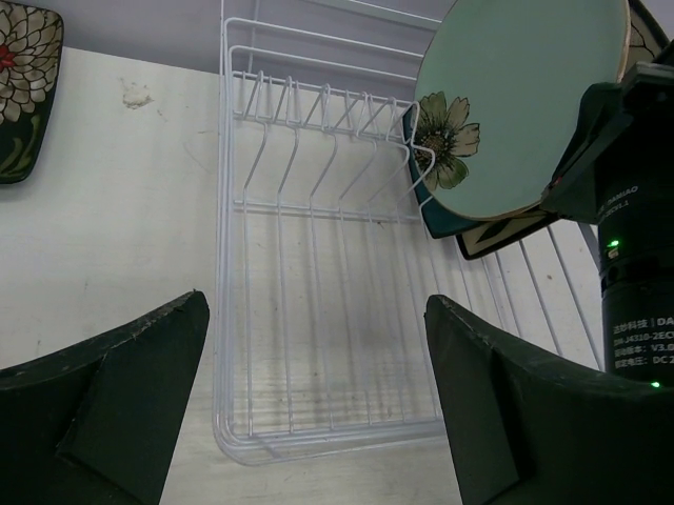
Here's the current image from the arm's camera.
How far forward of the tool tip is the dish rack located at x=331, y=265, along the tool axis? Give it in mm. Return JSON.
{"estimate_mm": 153}

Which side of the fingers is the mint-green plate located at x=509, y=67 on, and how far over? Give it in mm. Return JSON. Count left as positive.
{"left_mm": -143}

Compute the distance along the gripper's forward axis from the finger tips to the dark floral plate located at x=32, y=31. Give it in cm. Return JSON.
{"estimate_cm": 30.3}

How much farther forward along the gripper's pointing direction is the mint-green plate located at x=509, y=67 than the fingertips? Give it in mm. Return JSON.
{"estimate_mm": 233}

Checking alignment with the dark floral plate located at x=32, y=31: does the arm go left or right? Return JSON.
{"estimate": "left"}

